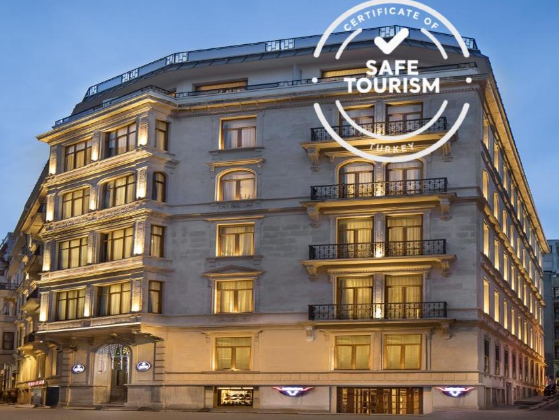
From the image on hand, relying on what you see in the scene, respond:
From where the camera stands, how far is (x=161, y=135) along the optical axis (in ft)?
182

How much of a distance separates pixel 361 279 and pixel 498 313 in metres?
12.8

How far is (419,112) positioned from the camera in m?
50.7

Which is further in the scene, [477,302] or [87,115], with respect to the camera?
[87,115]

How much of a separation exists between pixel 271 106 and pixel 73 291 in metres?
18.7

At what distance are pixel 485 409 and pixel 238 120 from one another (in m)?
23.0

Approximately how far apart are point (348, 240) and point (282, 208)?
177 inches

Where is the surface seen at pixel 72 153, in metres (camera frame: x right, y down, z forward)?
(-14.79, -3.99, 60.44)

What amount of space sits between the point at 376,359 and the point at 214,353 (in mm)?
10211

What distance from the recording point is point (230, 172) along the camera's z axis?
5415 centimetres

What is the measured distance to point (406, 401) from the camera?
157 feet

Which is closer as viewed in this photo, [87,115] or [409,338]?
[409,338]

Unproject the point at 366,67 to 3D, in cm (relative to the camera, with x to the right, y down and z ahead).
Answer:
(558, -910, 5466)

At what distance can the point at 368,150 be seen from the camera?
167 feet

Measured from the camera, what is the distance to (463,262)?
158 ft

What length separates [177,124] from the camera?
55.7 metres

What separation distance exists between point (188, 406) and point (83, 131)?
2050 centimetres

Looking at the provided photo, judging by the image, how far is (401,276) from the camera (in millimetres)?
49245

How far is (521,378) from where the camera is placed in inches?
2730

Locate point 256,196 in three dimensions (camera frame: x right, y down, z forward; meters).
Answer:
(-1.42, -0.82, 52.98)
